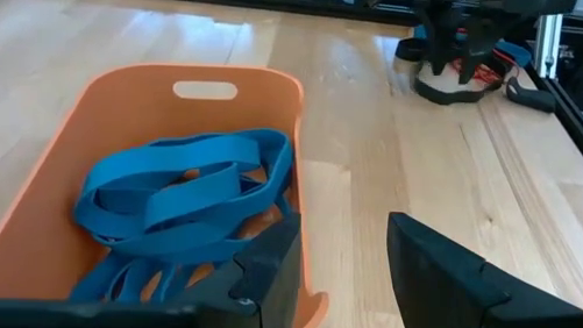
Which one is closer up, the point at (527,215) or the point at (133,23)?
1) the point at (133,23)
2) the point at (527,215)
Answer: 2) the point at (527,215)
What is the depth value of the point at (83,185)?
1) 0.208 m
2) 0.072 m
3) 0.122 m
Answer: 1) 0.208 m
Compare the point at (256,63) with the point at (468,259): which one is closer to the camera?
1) the point at (468,259)
2) the point at (256,63)
Answer: 1) the point at (468,259)
Okay, the point at (319,170) versus the point at (390,73): which one's closer to the camera?
1) the point at (390,73)
2) the point at (319,170)
Answer: 2) the point at (319,170)
